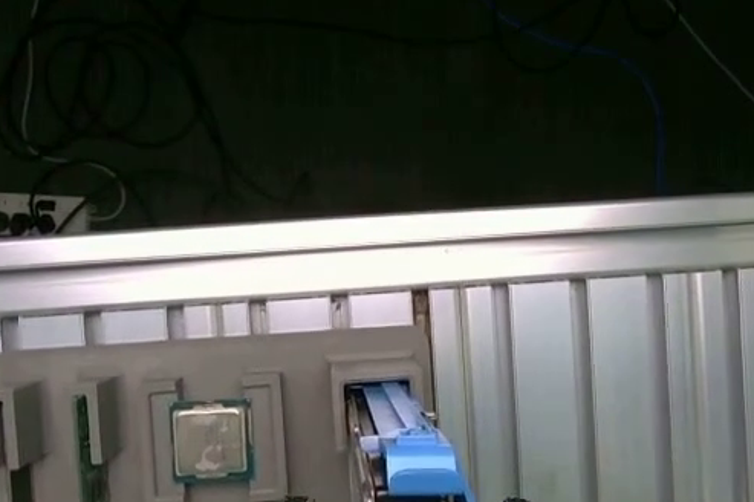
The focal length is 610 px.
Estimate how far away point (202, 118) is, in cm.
111.7
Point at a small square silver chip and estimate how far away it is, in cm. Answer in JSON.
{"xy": [211, 441], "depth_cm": 27.3}
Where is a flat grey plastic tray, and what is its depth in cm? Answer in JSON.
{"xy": [127, 357], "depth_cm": 28.2}
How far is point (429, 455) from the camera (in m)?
0.141
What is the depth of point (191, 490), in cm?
28.3
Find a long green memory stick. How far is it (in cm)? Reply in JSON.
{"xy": [97, 492], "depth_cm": 26.8}
